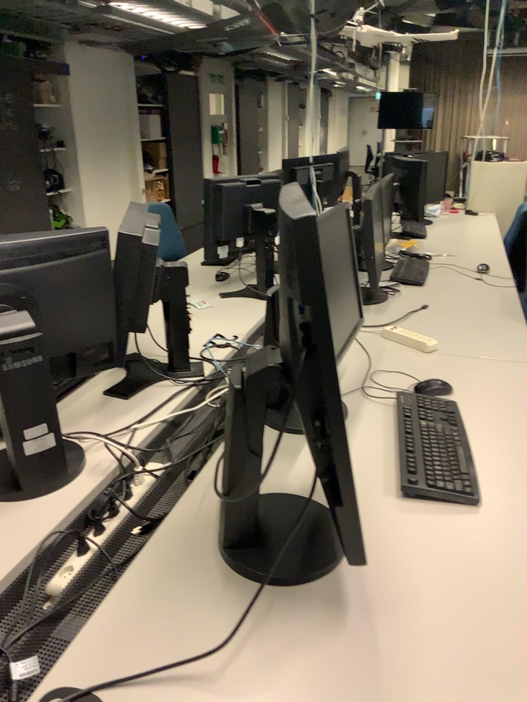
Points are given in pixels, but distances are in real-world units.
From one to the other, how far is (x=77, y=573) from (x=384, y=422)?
0.84 m

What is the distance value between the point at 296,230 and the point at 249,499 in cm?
54

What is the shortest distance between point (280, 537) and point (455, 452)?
1.63 feet

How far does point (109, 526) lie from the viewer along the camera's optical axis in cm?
121

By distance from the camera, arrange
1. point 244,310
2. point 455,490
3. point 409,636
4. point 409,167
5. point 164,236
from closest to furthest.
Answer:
point 409,636, point 455,490, point 164,236, point 244,310, point 409,167

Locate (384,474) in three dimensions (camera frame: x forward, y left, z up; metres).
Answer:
(1.32, -0.28, -0.30)

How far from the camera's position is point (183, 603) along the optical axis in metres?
0.96

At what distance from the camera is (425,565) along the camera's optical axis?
3.42 ft

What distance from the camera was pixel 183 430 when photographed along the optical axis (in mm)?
1574

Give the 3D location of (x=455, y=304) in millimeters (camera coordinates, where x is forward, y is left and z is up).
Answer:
(2494, -827, 167)

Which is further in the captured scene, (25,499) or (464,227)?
(464,227)

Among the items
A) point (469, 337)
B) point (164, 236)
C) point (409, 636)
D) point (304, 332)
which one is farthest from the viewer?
point (469, 337)

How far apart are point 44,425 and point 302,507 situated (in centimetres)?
60

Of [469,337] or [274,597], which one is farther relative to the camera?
[469,337]

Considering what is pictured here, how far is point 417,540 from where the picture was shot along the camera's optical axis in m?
1.10

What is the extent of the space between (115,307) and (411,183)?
9.86 ft

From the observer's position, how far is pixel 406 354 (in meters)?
1.98

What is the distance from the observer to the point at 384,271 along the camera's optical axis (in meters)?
2.84

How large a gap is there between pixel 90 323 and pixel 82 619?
65cm

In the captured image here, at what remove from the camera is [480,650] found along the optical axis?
2.86ft

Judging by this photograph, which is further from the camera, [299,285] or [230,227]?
[230,227]

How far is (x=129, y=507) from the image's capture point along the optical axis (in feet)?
4.17

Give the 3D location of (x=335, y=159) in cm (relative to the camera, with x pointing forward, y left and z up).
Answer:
(379, -47, 120)
